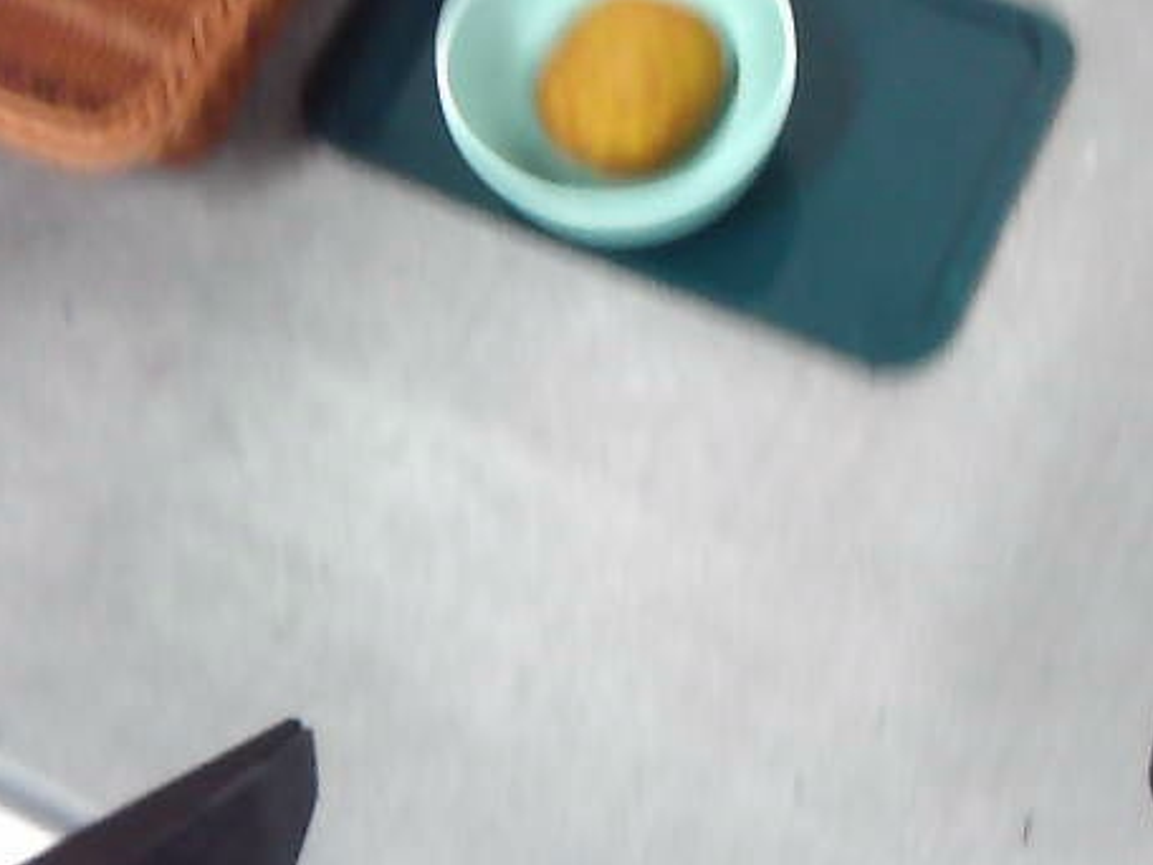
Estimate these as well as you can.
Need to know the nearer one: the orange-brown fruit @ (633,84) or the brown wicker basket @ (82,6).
The orange-brown fruit

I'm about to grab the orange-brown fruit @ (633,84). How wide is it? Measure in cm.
5.8 cm

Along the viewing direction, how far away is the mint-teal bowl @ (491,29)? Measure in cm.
39.7 cm

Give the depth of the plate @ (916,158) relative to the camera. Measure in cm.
42.9 cm

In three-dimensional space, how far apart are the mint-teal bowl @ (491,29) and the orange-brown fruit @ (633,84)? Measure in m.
0.056 m

